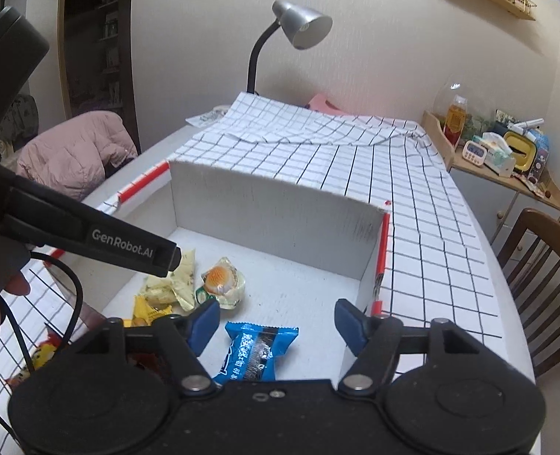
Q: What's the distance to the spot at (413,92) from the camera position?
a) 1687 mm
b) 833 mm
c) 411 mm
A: b
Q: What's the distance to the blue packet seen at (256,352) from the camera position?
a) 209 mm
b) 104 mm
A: a
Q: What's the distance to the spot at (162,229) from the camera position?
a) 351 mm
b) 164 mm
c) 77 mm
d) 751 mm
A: a
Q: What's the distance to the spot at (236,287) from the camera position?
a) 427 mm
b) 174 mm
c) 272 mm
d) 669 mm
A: c
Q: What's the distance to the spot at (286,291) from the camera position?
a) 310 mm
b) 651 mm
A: a
